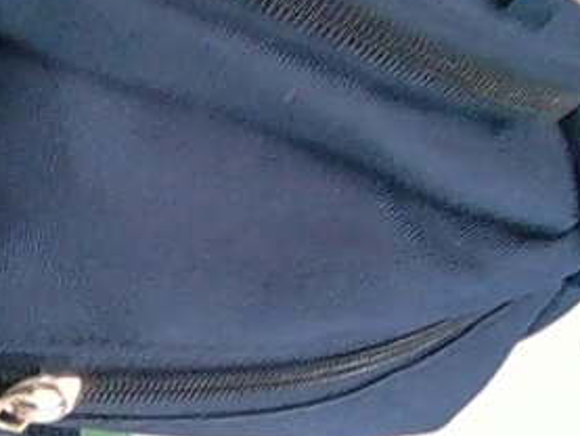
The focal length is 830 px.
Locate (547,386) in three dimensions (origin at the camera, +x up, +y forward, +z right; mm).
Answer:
(-76, 395, 114)

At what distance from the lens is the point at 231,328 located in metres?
0.152

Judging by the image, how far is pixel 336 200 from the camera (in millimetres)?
158

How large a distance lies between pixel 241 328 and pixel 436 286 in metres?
0.042

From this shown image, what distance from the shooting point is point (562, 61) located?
165 millimetres

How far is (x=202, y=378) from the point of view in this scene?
154mm

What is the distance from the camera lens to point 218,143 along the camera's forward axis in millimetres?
145

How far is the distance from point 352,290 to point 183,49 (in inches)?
2.30

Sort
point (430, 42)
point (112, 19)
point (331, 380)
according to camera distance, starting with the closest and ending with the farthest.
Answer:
point (112, 19), point (430, 42), point (331, 380)

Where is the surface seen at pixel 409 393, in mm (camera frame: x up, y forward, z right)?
(-38, 187, 25)

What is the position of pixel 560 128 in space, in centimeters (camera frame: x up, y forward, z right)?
(1.9, 19.0, 5.7)

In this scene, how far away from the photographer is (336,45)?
0.140 m

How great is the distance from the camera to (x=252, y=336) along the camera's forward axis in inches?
6.06

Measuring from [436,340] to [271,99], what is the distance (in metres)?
0.069

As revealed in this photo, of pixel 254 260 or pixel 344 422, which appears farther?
pixel 344 422

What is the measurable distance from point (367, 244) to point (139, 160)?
1.90 inches

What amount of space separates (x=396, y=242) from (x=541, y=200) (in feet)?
0.119

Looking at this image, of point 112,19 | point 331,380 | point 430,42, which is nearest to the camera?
point 112,19

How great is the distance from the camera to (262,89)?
0.140 meters

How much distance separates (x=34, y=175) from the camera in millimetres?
133

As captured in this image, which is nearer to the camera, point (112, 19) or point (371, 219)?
point (112, 19)

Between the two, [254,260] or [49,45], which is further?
[254,260]

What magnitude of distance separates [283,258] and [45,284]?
0.146ft
